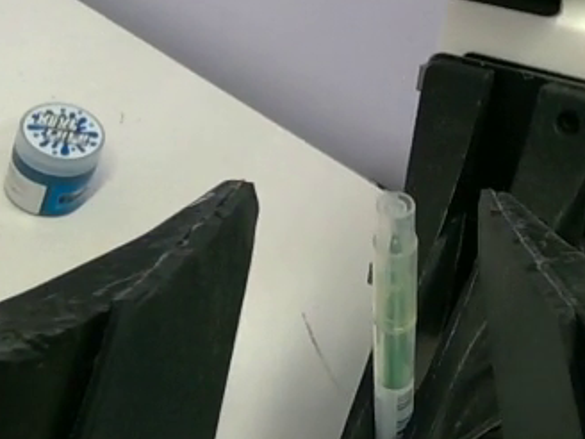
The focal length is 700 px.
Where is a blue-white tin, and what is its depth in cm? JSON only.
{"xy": [59, 140], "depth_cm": 54.3}
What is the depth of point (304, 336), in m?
0.61
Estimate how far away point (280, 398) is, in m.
0.56
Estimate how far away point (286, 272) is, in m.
0.65
